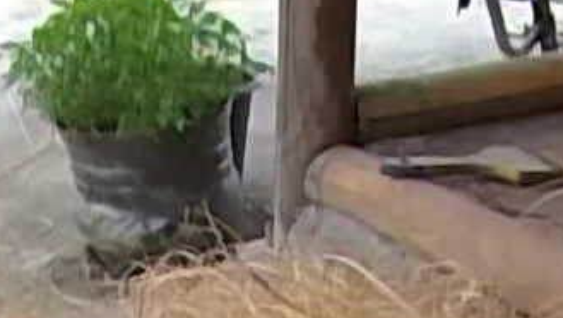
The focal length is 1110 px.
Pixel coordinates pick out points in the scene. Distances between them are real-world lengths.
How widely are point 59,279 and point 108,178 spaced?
0.176 meters

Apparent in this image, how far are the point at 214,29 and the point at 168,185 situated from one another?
0.705 ft

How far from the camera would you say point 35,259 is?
5.123ft

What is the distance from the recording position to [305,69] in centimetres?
125.8

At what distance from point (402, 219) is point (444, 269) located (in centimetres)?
13.3

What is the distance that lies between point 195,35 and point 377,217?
1.359 ft

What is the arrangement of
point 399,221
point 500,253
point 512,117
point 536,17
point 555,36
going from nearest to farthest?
point 500,253
point 399,221
point 512,117
point 536,17
point 555,36

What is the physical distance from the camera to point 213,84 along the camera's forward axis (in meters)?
1.479

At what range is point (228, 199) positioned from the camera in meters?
1.585

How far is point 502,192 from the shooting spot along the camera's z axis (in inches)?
46.31

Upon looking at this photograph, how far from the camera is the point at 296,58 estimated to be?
4.104 feet

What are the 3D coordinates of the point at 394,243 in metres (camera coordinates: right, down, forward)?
(0.120, 0.090, 1.168)

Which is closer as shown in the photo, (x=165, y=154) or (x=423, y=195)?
(x=423, y=195)

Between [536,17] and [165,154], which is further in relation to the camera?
[536,17]

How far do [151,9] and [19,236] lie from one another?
1.420ft

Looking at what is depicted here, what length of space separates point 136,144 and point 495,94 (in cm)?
45.5

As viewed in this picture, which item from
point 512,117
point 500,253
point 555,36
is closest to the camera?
point 500,253

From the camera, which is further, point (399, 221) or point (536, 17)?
point (536, 17)

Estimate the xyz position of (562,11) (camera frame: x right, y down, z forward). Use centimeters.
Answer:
(42.3, -22.3, 166.3)

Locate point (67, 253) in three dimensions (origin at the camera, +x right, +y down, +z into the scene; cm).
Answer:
(-29.9, 13.4, 156.4)

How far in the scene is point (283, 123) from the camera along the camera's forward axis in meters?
1.296

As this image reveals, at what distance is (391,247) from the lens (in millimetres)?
1180

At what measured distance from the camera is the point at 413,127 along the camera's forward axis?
1.303 meters
